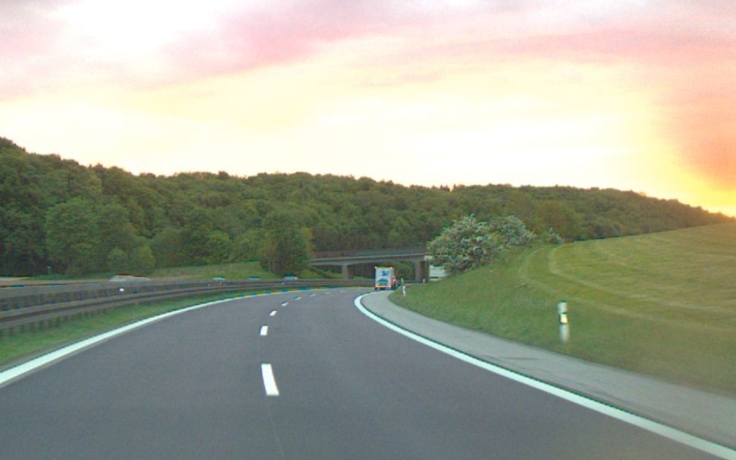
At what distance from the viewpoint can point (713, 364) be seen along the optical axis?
70.7 ft

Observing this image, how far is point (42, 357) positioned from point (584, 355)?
34.8 feet

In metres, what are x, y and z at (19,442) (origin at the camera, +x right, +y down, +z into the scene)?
(-3.13, 1.82, 12.42)

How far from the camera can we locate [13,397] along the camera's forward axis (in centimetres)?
1661

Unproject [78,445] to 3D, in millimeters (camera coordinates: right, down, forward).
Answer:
(-2586, 1840, 12410)

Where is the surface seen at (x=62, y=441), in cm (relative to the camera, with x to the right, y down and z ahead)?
(-279, 183, 1263)

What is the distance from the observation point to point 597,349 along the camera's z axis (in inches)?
1083

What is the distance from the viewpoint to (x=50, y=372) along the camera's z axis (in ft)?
68.9

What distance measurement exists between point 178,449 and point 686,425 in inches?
228

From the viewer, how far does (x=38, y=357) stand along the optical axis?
2448 cm

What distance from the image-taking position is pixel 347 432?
44.9ft

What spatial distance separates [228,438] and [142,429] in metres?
1.12

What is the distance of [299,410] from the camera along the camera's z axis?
15797 mm

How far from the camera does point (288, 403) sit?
16.7 meters

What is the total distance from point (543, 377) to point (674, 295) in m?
31.3

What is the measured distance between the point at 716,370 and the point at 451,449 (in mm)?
9423

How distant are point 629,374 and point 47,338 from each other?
42.8 ft

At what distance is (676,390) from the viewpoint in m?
19.5
